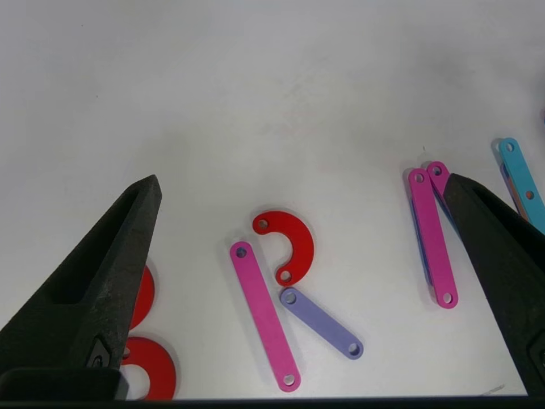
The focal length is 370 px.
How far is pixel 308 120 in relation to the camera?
35.3cm

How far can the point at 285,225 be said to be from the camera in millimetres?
332

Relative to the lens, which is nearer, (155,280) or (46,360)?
(46,360)

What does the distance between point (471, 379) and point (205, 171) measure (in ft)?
1.01

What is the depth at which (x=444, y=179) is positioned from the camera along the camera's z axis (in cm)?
34.4

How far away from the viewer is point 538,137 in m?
0.37

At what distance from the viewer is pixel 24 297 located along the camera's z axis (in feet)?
1.01

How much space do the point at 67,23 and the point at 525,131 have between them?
0.47 metres

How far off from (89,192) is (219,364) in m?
0.19

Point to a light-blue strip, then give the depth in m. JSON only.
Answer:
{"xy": [527, 190], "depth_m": 0.351}

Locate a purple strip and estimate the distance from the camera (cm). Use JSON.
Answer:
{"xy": [322, 322], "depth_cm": 32.0}

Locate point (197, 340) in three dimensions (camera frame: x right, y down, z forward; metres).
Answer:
(-0.064, 0.116, 0.313)

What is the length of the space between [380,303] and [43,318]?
30.3 centimetres

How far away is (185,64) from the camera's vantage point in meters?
0.35

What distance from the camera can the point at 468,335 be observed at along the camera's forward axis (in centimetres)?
33.4

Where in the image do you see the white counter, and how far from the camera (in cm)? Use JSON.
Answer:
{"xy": [201, 85], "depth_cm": 34.9}

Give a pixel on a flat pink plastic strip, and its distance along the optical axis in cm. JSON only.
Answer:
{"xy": [264, 314], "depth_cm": 31.1}

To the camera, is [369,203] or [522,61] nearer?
[369,203]

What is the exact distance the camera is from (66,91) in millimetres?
339

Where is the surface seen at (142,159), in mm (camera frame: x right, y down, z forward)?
(-118, -41, 333)

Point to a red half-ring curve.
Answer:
(302, 246)

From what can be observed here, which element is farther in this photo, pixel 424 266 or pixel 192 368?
pixel 424 266
